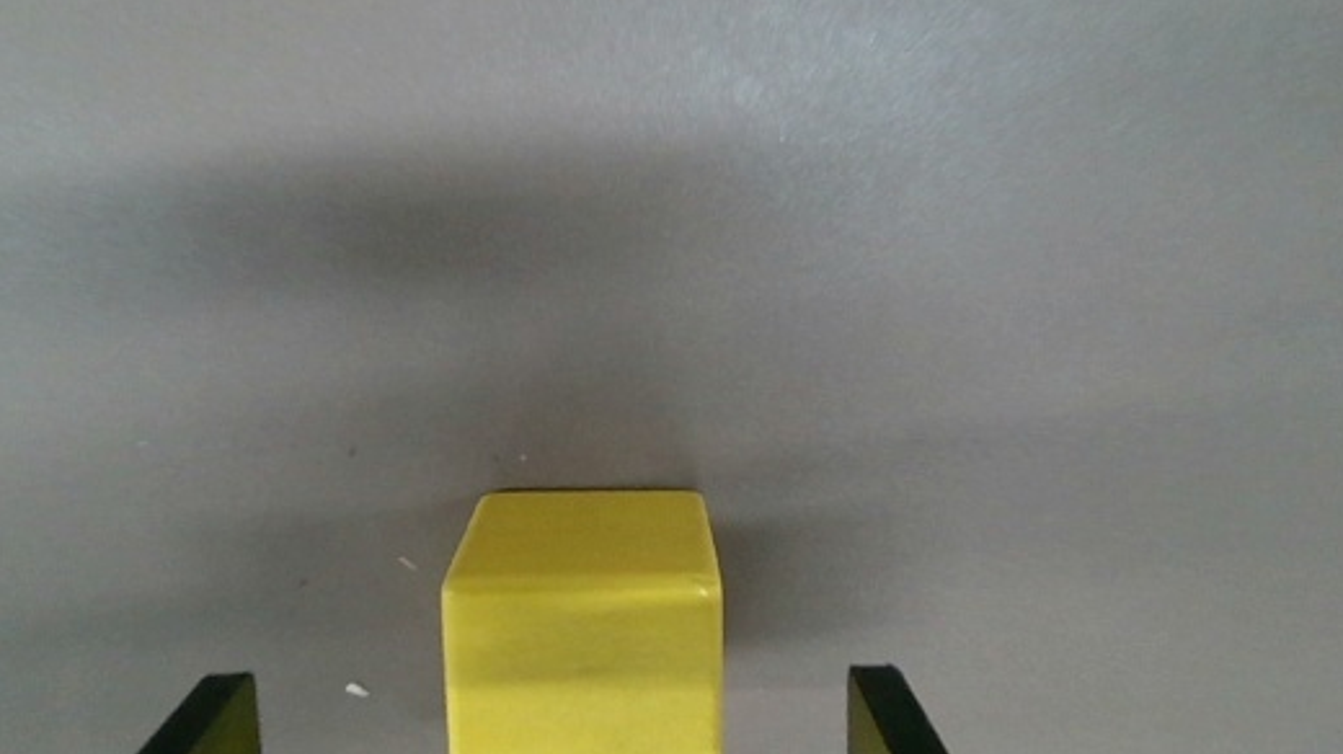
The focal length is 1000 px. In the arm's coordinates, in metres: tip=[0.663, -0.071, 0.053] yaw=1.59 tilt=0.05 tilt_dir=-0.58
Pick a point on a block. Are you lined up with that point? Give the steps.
Block: pixel (577, 659)
Going straight down, the gripper lands at: (562, 645)
Offset right in the picture ≈ 0.003 m
Offset up in the picture ≈ -0.003 m
Picture right, in the arm's axes = (cos(yaw), sin(yaw)) = (cos(1.59), sin(1.59)) = (-0.019, 1.000)
Picture up, in the arm's axes = (-sin(yaw), cos(yaw)) = (-1.000, -0.019)
Move = offset right * picture right + offset up * picture up = 0.003 * (-0.019, 1.000) + (-0.003) * (-1.000, -0.019) = (0.003, 0.003) m
New position = tip + move = (0.663, -0.071) + (0.003, 0.003) = (0.666, -0.068) m
Length of the move = sqrt(0.003^2 + 0.003^2) = 0.004 m
Lined up (within 0.02 m)? 0.004 < 0.02, so yes
